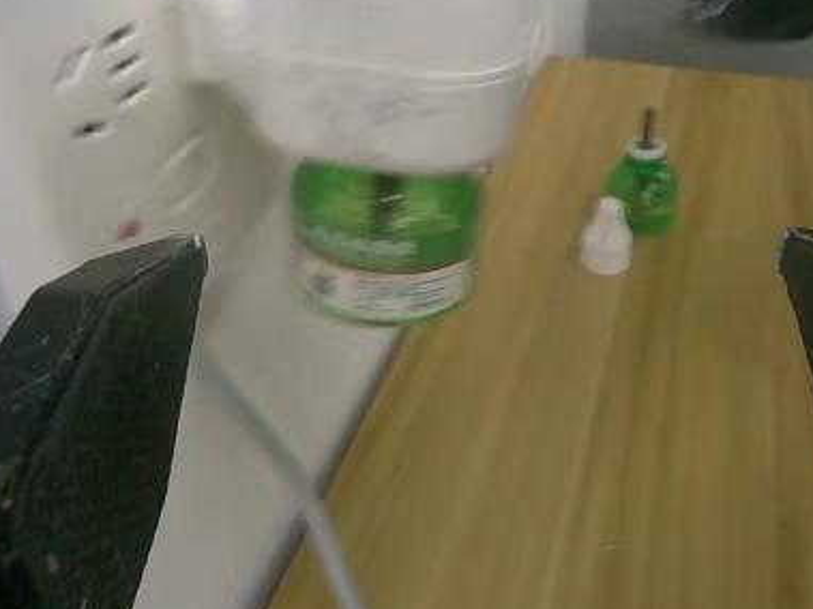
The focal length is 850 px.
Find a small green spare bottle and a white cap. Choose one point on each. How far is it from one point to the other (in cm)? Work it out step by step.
Small green spare bottle: at (644, 187), depth ≈ 48.3 cm
White cap: at (605, 241), depth ≈ 46.0 cm
Offset in the image plane ≈ 4.0 cm
Depth offset = 48.3 - 46.0 = 2.3 cm
Straight-line distance = √(offset in the image plane² + depth offset²) = √(4.0² + 2.3²) = 4.6 cm
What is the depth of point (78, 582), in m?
0.065
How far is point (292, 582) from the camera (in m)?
0.325
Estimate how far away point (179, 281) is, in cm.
9.3
